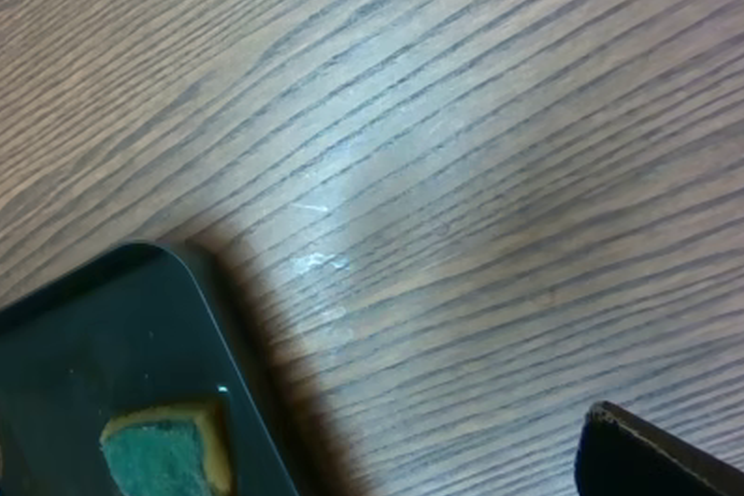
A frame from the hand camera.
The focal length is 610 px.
- gripper goes 280 millimetres forward, fingertips past the sponge? Write 1 for yes and 0 for no.
- 1
- Measured from the camera's view, what's the offset of the sponge @ (163,440) from the black tray @ (122,341) in left/right, up/down and forward/back? In millimeters, please.
- 24 millimetres right, 39 millimetres down and 24 millimetres back
